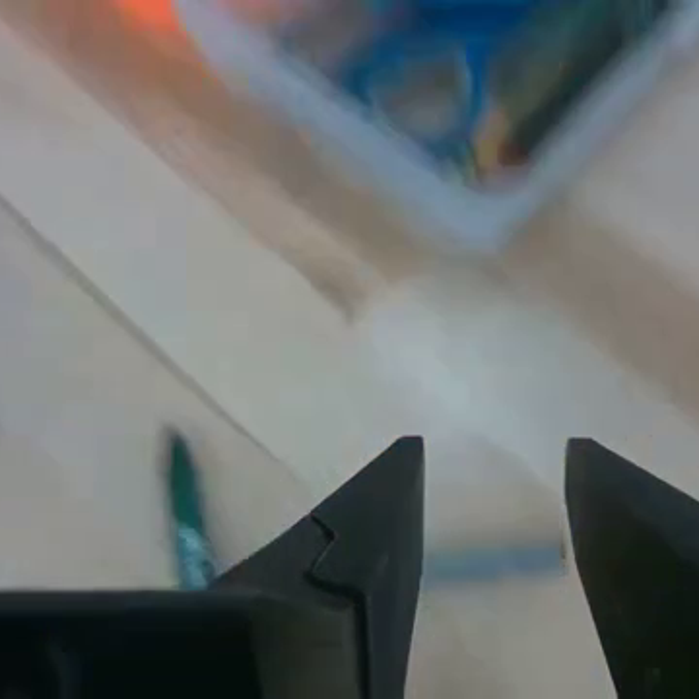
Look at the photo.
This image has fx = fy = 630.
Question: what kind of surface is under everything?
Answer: A pale, light-coloured flat surface

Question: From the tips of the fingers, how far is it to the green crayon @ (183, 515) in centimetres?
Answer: 10.0 cm.

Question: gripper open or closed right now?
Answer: It's open, with a clear gap between the two jaws.

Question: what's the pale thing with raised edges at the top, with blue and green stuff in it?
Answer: A pale tray or bin holding colourful items

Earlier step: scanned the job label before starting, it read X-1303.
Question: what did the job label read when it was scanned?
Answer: The job label read X-1303.

